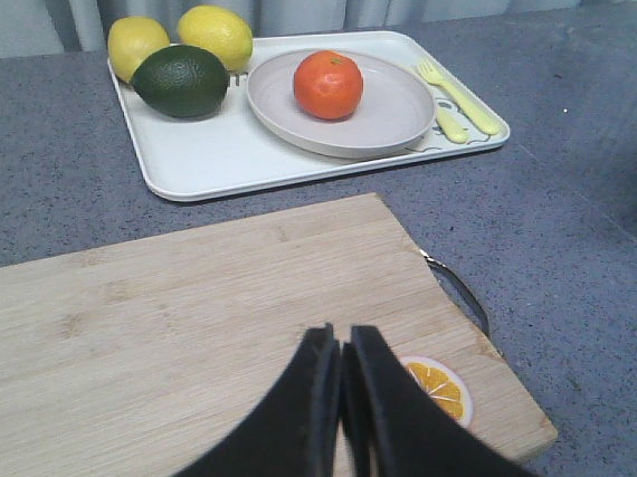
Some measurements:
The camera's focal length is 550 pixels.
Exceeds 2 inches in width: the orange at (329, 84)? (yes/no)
Yes
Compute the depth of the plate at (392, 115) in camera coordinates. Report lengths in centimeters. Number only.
59.7
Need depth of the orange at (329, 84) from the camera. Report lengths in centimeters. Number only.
52.9
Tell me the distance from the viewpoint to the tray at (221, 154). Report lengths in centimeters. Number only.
50.4
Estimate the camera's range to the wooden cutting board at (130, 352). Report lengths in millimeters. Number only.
331
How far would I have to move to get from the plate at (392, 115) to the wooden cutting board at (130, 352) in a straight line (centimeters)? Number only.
38.1
